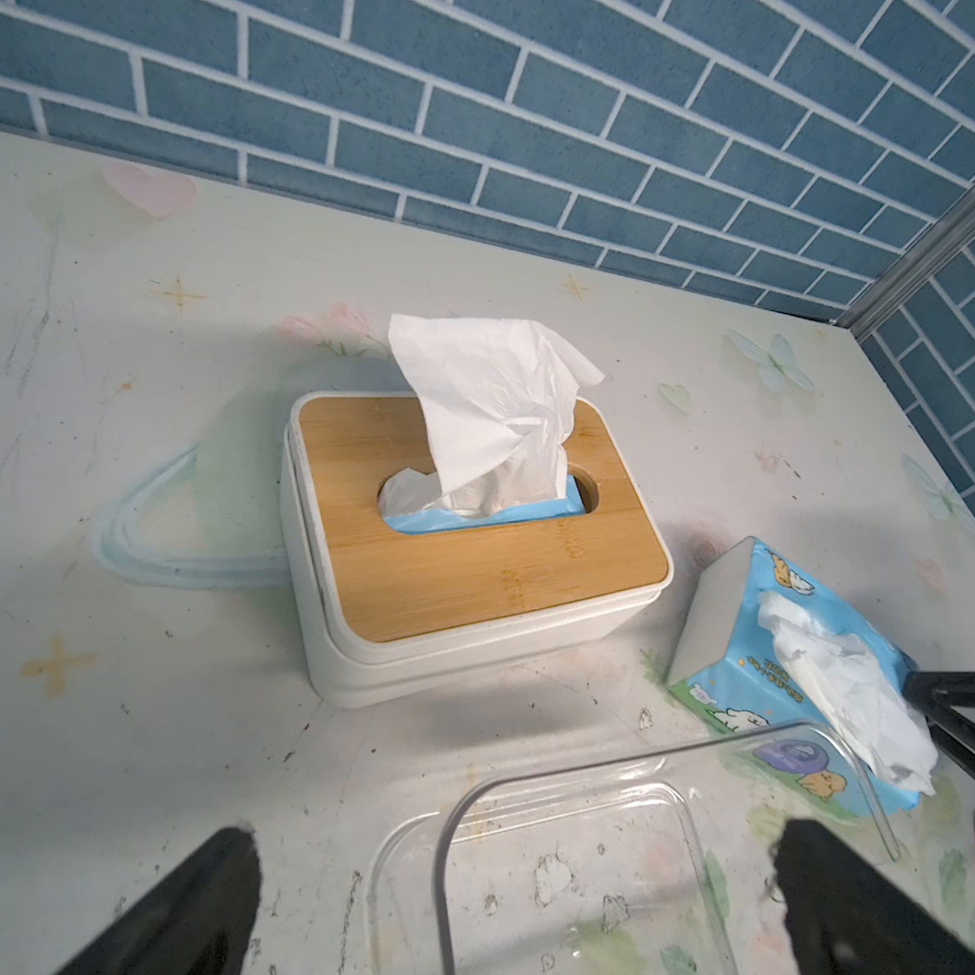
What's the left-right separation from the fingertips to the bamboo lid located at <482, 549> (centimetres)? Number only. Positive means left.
+1.6
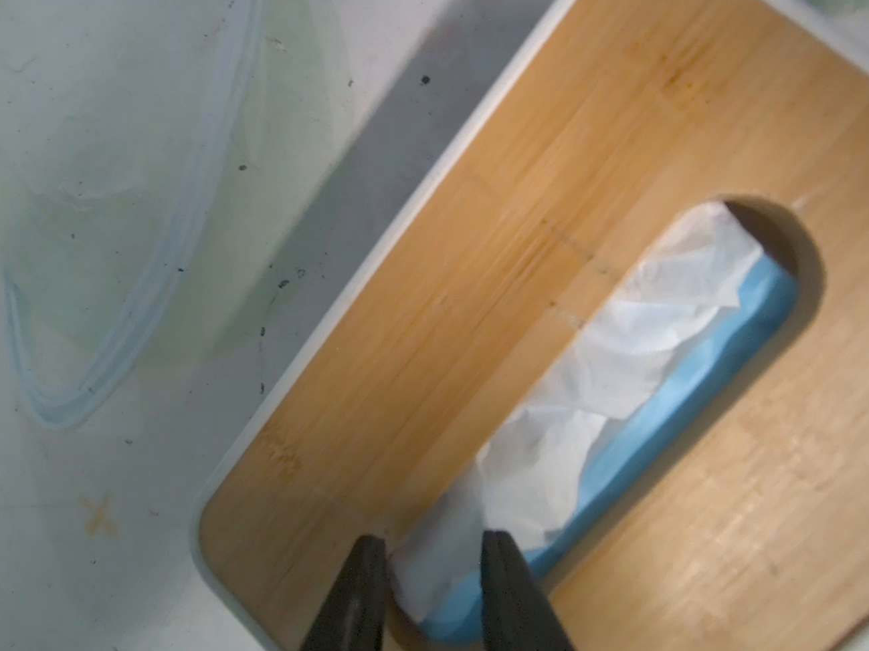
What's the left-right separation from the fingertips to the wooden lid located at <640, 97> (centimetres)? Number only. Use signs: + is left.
-4.2
